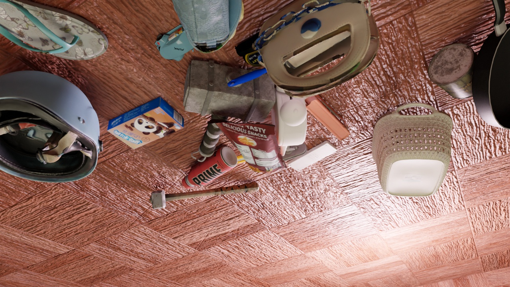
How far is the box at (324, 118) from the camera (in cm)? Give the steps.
Edges: (307, 97), (347, 137)
True span across the view ≈ 13.1 cm
Span in pixels = √((347 - 307)² + (137 - 97)²) = 57 px
Focal length ≈ 370 px
Distance = focal length × true span / span in pixels = 370 × 13.1 / 57 = 85.0 cm
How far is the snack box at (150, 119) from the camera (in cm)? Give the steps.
Edges: (117, 137), (175, 110)
True span across the view ≈ 14.8 cm
Span in pixels = √((175 - 117)² + (137 - 110)²) = 64 px
Distance = focal length × true span / span in pixels = 370 × 14.8 / 64 = 85.6 cm
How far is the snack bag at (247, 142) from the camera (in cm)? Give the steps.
Edges: (216, 123), (285, 166)
True span across the view ≈ 17.2 cm
Span in pixels = √((285 - 216)² + (166 - 123)²) = 81 px
Distance = focal length × true span / span in pixels = 370 × 17.2 / 81 = 78.6 cm
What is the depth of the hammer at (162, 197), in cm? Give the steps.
Edges: (150, 200), (258, 188)
True span across the view ≈ 32.1 cm
Span in pixels = √((258 - 150)² + (200 - 188)²) = 109 px
Distance = focal length × true span / span in pixels = 370 × 32.1 / 109 = 109.0 cm
